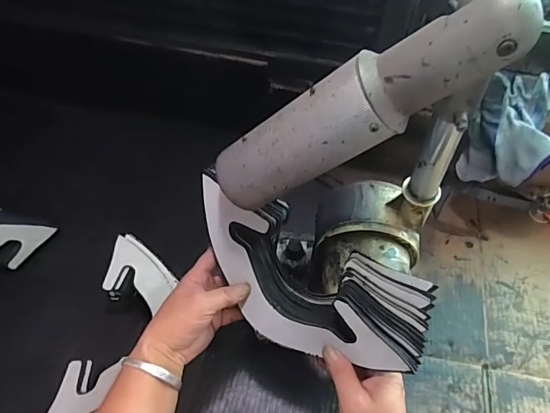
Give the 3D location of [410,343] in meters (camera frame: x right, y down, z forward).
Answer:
(0.118, 0.120, 0.346)

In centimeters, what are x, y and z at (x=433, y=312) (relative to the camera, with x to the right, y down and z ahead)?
(24.4, 16.3, 60.8)

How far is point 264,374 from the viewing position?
0.567m

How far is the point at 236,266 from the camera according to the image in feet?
1.472

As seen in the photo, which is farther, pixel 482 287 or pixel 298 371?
pixel 482 287

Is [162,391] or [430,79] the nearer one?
[430,79]

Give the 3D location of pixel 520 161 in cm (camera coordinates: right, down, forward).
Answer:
(34.1, -6.2, 55.1)

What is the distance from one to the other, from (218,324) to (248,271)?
2.89 inches

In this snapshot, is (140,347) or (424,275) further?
(424,275)

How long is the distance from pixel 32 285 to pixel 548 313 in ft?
2.568

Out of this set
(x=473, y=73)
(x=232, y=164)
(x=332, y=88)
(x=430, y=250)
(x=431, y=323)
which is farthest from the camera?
(x=430, y=250)

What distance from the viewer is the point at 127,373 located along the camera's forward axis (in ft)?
1.276

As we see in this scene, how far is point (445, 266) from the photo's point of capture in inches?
25.58

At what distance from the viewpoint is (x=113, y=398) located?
1.227 ft

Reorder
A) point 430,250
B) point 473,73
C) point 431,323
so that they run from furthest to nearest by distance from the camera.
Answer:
1. point 430,250
2. point 431,323
3. point 473,73

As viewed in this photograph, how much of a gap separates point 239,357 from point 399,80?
44.1 cm

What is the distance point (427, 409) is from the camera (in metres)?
0.521

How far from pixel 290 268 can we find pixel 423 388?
0.246m

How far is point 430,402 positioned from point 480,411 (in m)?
0.066

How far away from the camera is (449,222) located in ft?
2.287

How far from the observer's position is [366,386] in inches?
14.51

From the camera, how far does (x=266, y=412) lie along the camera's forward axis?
1.762 feet

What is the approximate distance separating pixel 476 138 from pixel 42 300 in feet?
2.247
